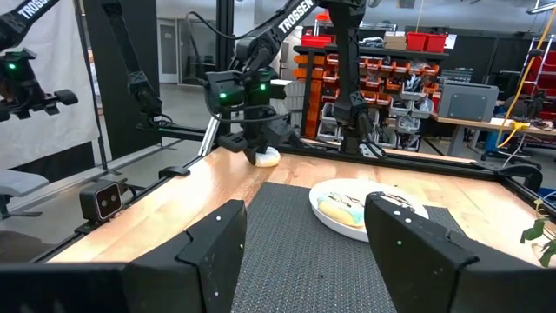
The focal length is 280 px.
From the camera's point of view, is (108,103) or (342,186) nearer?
(342,186)

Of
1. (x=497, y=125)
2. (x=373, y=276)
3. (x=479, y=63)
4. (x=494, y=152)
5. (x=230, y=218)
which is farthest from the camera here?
(x=479, y=63)

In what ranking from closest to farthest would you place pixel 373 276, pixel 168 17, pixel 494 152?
pixel 373 276
pixel 494 152
pixel 168 17

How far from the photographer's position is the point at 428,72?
2254 mm

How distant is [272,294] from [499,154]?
3351mm

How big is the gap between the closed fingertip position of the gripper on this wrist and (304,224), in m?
0.347

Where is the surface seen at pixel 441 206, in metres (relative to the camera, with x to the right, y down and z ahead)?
(0.312, 0.092, 0.541)

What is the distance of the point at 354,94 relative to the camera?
2.271ft

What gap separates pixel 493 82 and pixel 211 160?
4.085m

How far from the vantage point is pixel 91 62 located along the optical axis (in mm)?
2148

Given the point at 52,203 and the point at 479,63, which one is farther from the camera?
the point at 479,63

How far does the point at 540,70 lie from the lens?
293.7 centimetres

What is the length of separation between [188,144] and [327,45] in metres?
1.860

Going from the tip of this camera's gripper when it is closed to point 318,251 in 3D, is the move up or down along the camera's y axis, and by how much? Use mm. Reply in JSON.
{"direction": "down", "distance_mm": 107}

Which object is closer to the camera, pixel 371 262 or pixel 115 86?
pixel 371 262

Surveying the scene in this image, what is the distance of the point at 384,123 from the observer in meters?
2.387

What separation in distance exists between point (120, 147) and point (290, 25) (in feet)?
8.015

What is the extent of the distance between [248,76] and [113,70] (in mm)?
2290

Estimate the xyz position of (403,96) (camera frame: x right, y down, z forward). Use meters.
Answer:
(1.026, -0.509, 2.327)

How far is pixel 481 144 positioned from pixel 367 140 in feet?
11.323

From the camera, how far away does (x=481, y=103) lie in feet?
6.522

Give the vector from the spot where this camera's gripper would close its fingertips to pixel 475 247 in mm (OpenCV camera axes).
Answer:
(35, 2, -44)

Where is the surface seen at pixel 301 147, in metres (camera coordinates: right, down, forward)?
(0.062, -0.031, 0.771)

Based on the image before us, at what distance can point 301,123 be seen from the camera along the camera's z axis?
2.820m

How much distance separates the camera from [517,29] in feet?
11.191

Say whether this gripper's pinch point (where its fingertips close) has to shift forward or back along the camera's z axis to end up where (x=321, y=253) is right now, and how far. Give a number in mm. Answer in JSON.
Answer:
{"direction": "forward", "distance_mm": 273}

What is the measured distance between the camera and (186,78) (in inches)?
181.06
